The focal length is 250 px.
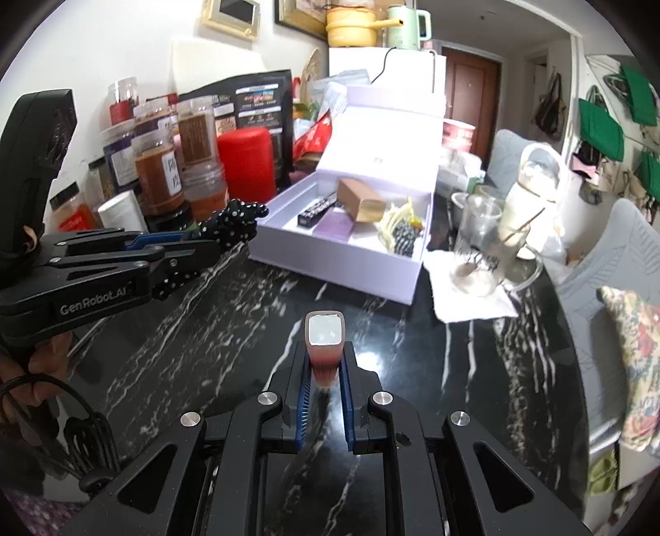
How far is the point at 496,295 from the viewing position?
0.907 feet

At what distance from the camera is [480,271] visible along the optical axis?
0.807 ft

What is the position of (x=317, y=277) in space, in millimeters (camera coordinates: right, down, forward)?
(-9, -5, 307)

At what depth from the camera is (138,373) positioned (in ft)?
0.66

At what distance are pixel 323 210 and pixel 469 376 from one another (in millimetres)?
318

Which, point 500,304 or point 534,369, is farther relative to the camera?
point 500,304

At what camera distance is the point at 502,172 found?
25.75 inches

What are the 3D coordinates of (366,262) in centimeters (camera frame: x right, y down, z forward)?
(4.4, -2.0, 26.4)

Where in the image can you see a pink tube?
(325, 330)

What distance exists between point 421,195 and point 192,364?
412mm

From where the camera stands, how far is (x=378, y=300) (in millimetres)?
279

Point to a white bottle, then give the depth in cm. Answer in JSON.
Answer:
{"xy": [532, 190], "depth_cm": 27.0}

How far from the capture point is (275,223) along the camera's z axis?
0.37 m

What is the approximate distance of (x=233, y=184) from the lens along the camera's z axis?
38.6 centimetres

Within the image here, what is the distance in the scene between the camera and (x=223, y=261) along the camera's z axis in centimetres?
33.6

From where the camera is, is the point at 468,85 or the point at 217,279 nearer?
the point at 217,279

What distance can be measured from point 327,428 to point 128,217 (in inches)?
13.00

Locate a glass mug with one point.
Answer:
(479, 248)

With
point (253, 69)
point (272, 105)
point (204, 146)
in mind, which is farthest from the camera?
point (253, 69)

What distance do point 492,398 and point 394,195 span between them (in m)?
0.35

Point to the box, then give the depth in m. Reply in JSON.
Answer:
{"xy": [330, 268], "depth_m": 0.290}
